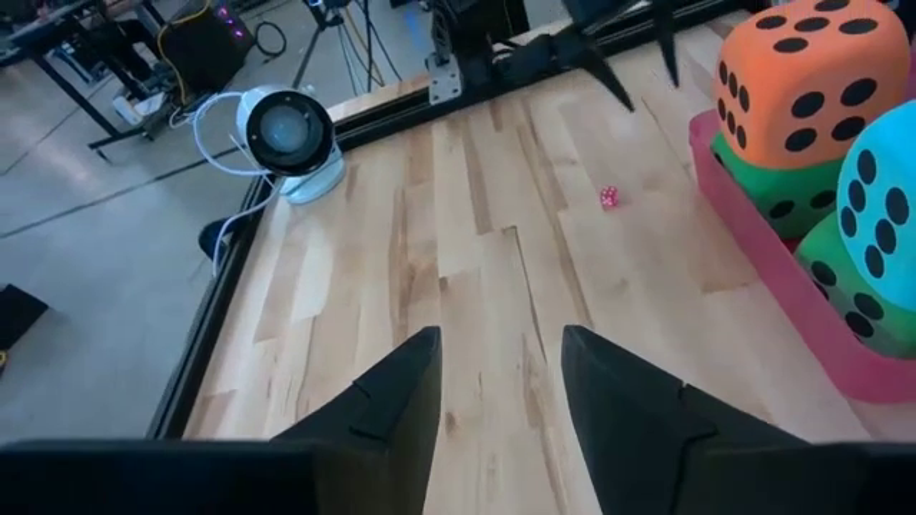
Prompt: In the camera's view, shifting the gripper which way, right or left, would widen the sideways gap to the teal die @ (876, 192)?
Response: left

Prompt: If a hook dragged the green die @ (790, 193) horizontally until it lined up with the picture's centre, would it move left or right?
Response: left

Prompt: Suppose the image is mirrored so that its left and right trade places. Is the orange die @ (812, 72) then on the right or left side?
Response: left

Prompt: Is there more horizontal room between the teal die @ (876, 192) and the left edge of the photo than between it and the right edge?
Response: yes

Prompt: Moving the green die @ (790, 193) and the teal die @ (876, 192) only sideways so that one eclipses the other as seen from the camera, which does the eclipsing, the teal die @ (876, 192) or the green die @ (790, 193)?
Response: the teal die

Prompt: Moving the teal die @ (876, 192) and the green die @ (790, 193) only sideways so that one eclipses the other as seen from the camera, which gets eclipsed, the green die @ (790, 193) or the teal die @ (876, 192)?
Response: the green die

